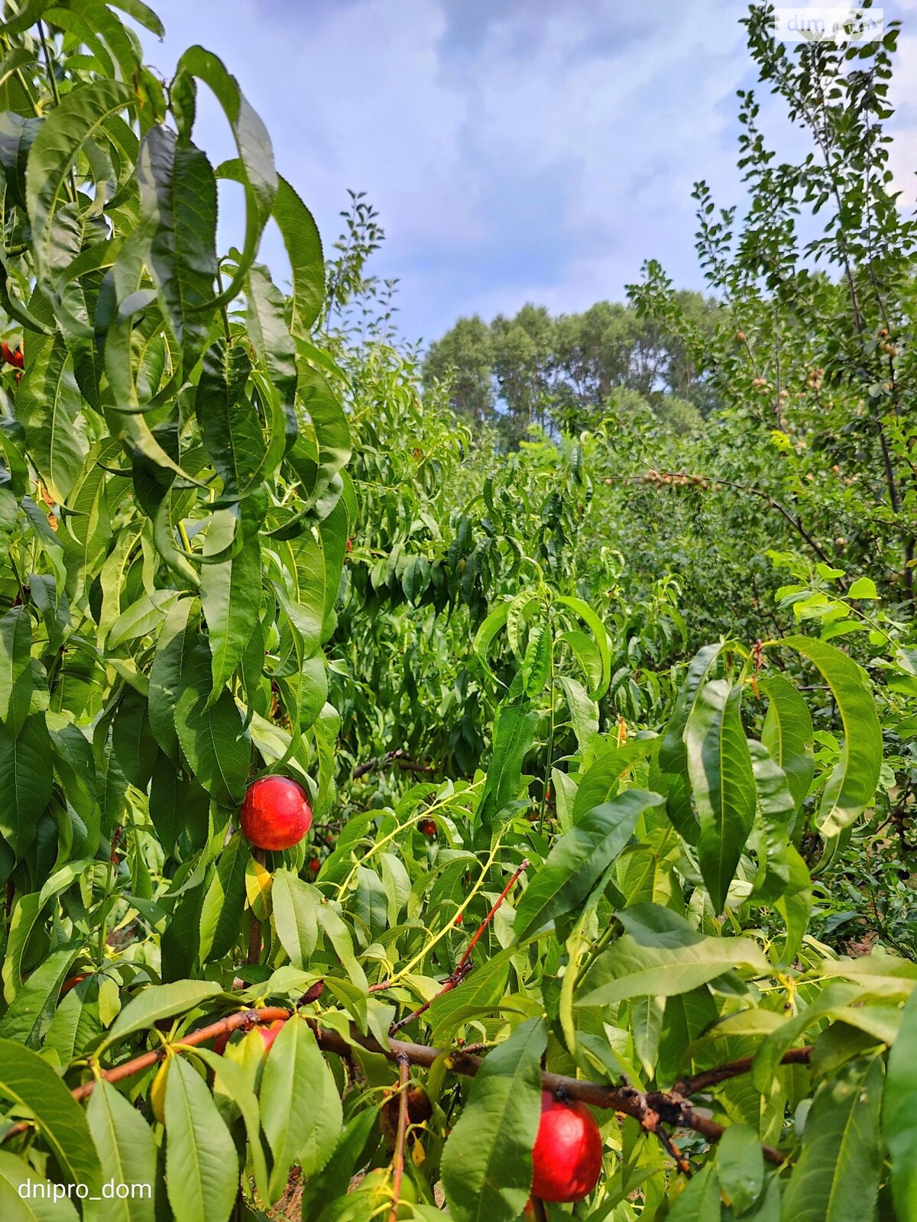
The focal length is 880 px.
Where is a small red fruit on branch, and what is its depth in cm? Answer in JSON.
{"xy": [565, 1152], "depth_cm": 52.3}
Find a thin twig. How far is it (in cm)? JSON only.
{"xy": [733, 1072], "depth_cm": 50.0}
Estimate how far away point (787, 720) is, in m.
0.603
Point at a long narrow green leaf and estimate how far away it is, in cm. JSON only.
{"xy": [719, 782], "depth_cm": 51.5}
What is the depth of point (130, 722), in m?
0.700
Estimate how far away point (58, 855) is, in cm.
75.2
